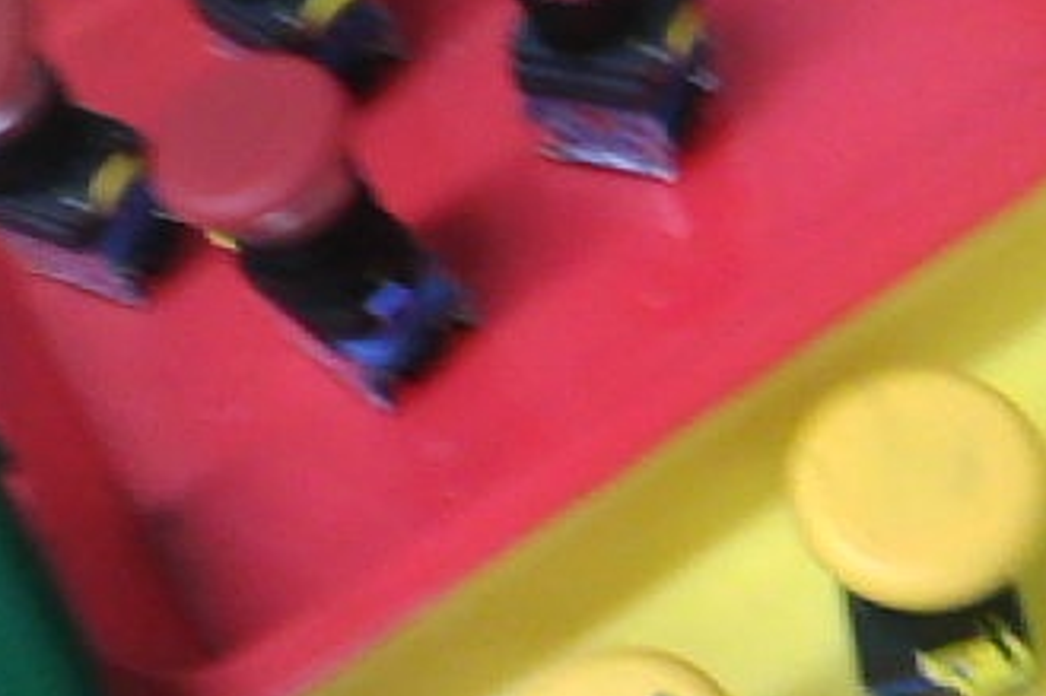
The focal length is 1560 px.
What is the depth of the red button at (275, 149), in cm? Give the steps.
Real size: about 3.5 cm
Edge pixels: (154, 149), (341, 149)
Apparent size = 341 - 154 = 187 px
Distance = focal length * real size / apparent size = 1560 * 3.5 / 187 = 29.2 cm
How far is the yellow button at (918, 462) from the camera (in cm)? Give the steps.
Real size: about 3.7 cm
Edge pixels: (918, 370), (918, 608)
Apparent size = 608 - 370 = 238 px
Distance = focal length * real size / apparent size = 1560 * 3.7 / 238 = 24.3 cm
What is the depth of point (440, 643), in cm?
29.0
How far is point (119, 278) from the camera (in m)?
0.352
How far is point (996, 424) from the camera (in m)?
0.234
